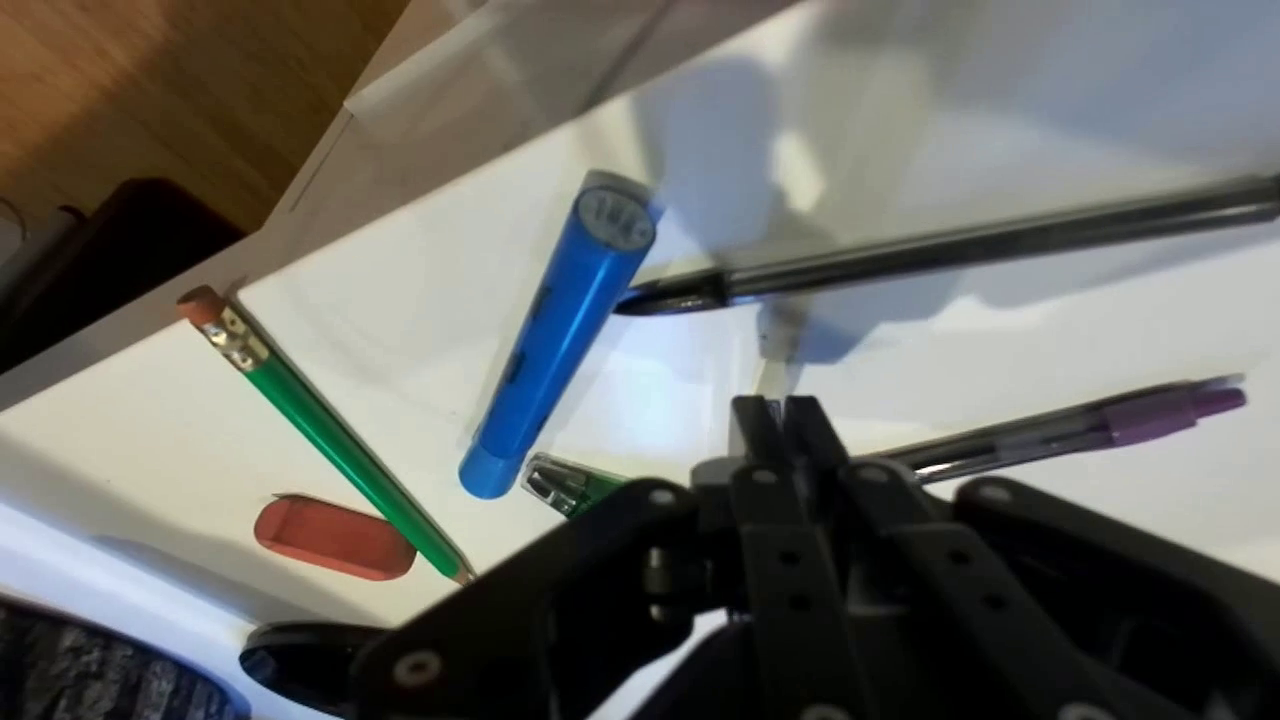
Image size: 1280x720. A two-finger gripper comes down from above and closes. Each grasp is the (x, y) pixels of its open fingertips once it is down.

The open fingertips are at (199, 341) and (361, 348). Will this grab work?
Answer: No

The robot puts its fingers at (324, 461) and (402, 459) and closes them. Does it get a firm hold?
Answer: Yes

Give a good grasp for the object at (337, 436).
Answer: [[296, 458], [447, 482]]

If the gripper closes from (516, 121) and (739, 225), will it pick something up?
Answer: No

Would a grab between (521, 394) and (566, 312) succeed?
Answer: No

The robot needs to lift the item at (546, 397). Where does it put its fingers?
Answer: [[470, 331], [611, 380]]

